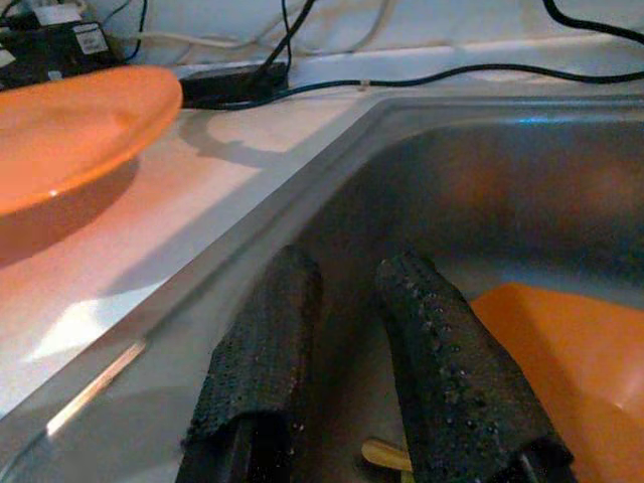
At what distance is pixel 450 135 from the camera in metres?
0.33

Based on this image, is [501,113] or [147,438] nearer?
[147,438]

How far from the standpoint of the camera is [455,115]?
339 millimetres

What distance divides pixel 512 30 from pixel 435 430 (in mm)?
416

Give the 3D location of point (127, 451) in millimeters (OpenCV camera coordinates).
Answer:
(-54, 60, 112)

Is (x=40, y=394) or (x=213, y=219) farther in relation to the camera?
(x=213, y=219)

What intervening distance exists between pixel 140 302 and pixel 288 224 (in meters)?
0.08

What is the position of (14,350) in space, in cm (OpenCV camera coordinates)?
(-12.7, 4.7, 16.6)

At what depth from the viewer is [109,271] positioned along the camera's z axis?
20.6 cm

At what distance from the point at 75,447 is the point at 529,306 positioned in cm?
30.6

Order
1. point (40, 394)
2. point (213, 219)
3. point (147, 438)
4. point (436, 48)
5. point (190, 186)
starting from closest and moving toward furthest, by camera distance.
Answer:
1. point (147, 438)
2. point (40, 394)
3. point (213, 219)
4. point (190, 186)
5. point (436, 48)

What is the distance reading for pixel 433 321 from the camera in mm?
69

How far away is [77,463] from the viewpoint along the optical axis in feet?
0.36

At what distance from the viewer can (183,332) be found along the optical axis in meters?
0.15

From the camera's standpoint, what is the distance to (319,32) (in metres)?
0.45

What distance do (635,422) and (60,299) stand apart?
13.73 inches

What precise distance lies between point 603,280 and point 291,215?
0.30m

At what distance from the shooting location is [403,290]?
0.263ft

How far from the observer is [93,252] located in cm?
22.4

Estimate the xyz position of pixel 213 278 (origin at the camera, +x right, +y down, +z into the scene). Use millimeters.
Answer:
(-48, 18, 182)

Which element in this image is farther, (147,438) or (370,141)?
(370,141)

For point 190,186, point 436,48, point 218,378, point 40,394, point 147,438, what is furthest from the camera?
point 436,48

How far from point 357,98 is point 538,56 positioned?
0.560 feet
